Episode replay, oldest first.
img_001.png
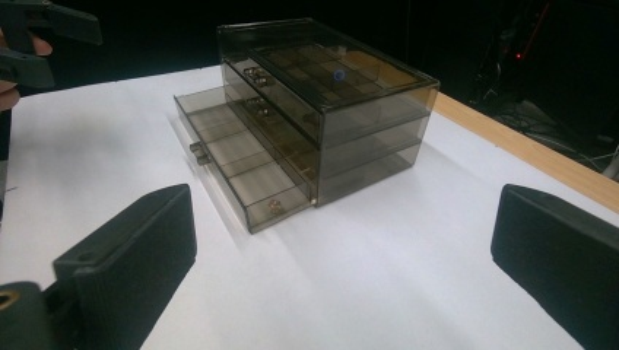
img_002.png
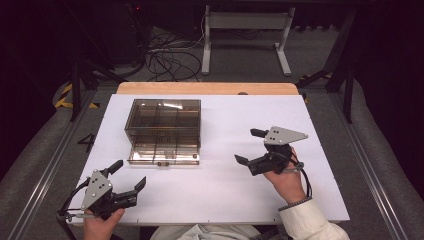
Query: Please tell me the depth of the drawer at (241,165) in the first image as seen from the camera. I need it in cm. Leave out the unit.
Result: 34.9
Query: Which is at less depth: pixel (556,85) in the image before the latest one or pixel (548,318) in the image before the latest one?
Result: pixel (548,318) in the image before the latest one
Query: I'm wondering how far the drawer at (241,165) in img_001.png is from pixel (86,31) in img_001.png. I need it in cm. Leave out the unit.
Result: 19.6
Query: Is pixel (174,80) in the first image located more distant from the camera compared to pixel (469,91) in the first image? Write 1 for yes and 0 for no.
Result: 0
